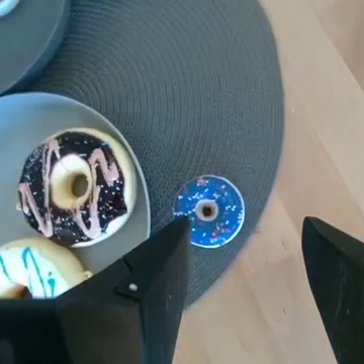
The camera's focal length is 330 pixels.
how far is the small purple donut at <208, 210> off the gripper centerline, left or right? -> 19 mm left.
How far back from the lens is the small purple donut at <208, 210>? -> 227 mm.
